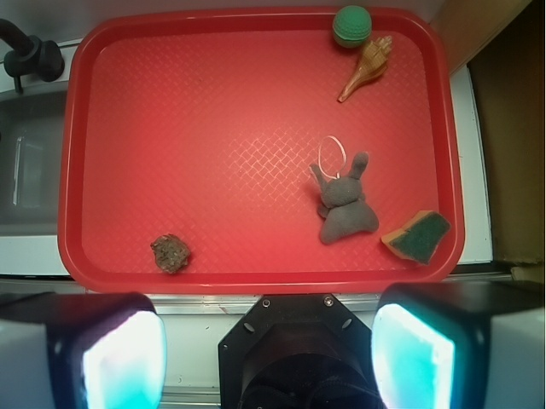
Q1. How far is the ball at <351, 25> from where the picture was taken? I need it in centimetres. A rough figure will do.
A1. Around 27 cm

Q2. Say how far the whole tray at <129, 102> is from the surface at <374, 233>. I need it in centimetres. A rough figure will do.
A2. Around 29 cm

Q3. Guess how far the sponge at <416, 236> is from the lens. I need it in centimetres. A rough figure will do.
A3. Around 25 cm

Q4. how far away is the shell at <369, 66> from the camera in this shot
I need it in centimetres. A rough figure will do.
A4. Around 27 cm

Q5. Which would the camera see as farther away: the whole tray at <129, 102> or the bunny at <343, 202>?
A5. The whole tray

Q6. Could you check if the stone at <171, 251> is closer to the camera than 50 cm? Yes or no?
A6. Yes

